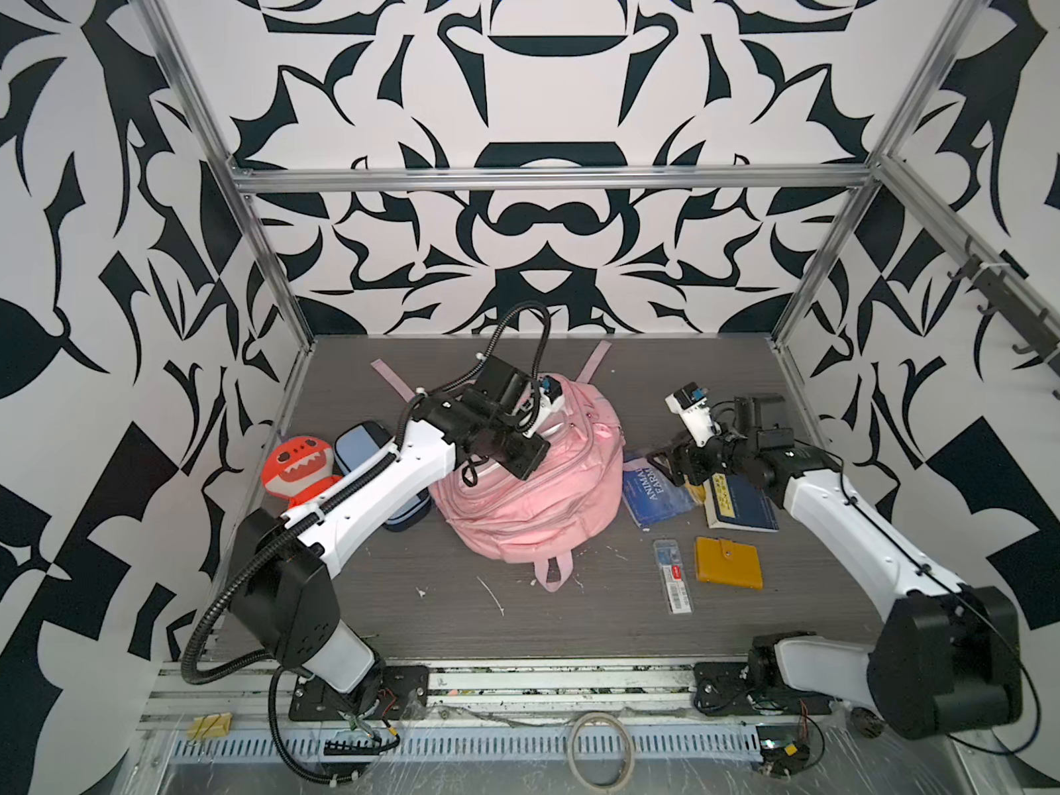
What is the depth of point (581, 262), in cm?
113.0
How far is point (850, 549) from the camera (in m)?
0.510
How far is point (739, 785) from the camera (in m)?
0.685
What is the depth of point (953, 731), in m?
0.418
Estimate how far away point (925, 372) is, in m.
0.843
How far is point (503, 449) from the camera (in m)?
0.684
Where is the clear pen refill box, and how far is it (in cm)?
(672, 573), 85.5 cm
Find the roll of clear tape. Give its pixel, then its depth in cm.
(622, 782), 67.0 cm
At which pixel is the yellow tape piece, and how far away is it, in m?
(209, 725), 0.714 m
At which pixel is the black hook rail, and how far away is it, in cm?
(1004, 291), 66.4 cm
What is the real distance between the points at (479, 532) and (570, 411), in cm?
29.2
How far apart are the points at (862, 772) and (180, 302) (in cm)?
124.6
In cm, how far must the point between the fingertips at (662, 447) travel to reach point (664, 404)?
10.4
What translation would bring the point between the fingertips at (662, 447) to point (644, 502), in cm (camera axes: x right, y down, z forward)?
-1.1, 11.4, 8.5
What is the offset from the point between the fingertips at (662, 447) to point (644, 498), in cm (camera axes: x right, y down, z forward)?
-0.9, 10.8, 9.4
